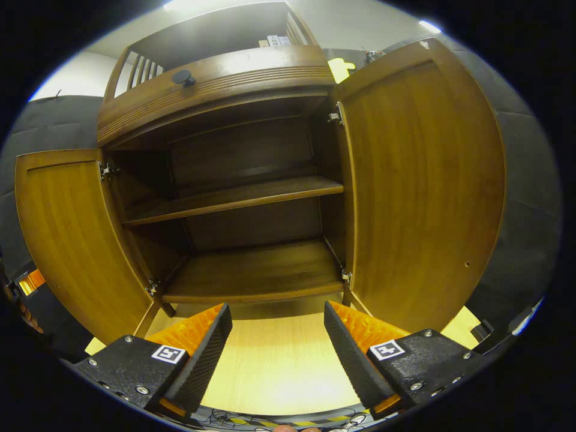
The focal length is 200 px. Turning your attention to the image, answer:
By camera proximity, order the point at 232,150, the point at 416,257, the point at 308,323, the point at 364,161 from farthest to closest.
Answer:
the point at 232,150, the point at 308,323, the point at 364,161, the point at 416,257

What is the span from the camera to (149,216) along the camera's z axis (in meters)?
0.349

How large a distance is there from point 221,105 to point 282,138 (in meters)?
0.296

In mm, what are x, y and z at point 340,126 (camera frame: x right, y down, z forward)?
(95, -181, 297)

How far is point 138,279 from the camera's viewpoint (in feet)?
1.128

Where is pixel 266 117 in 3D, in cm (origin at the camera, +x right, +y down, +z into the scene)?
(-6.0, -33.0, 49.5)

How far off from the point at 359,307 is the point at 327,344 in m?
0.123

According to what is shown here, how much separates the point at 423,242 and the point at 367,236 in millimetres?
139

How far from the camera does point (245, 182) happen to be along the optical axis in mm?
586

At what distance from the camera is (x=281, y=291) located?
43.0 centimetres

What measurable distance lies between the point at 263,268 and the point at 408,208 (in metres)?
0.456

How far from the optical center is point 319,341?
0.348 metres

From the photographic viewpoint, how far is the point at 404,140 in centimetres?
16.8

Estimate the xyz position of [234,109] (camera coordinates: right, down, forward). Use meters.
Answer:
(-0.102, -0.243, 0.316)

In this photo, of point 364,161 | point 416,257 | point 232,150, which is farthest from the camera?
point 232,150

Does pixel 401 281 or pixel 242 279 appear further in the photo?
pixel 242 279

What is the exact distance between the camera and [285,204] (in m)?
0.656

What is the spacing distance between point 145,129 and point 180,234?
45.6 centimetres

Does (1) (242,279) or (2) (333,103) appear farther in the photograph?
(1) (242,279)

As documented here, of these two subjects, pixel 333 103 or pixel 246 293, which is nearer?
pixel 333 103

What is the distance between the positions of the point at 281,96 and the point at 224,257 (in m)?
0.592

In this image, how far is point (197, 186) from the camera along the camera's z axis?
580 millimetres

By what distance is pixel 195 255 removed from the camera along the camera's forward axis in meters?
0.676
